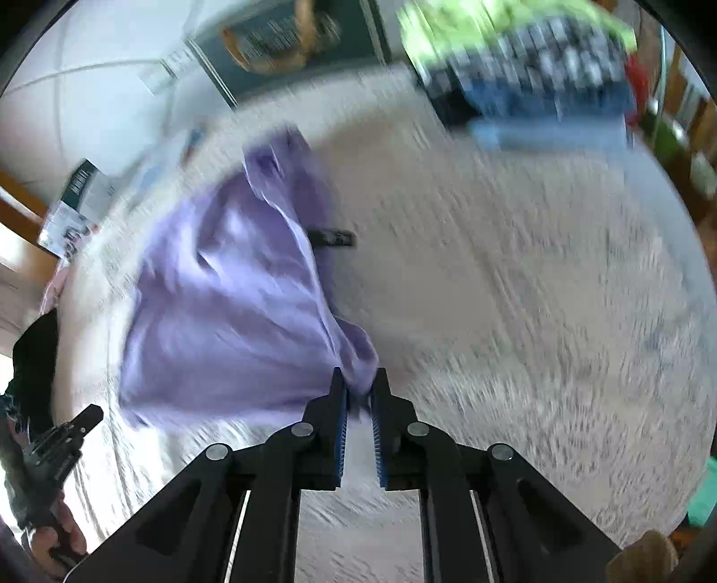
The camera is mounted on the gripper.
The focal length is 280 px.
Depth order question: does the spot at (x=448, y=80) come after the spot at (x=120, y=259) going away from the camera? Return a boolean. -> false
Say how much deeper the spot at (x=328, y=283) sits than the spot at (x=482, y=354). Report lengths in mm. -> around 43 mm
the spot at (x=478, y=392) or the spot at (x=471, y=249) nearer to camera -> the spot at (x=478, y=392)
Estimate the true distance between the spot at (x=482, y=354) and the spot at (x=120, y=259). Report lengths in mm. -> around 493 mm
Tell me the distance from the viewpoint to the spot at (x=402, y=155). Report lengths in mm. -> around 240 mm
